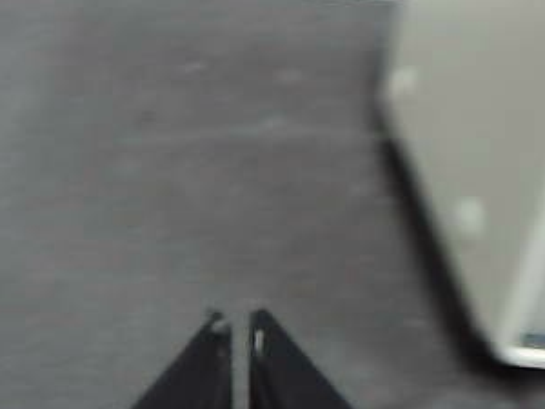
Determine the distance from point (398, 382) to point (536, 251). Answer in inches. roughly 3.1 in
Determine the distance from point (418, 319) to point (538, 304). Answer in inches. roughly 2.8 in
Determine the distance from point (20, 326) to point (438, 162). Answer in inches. roughly 7.3 in
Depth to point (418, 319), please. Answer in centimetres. roughly 35.1 cm
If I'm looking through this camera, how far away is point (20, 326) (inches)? roughly 12.3 in
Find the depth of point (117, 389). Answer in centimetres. roughly 29.3 cm
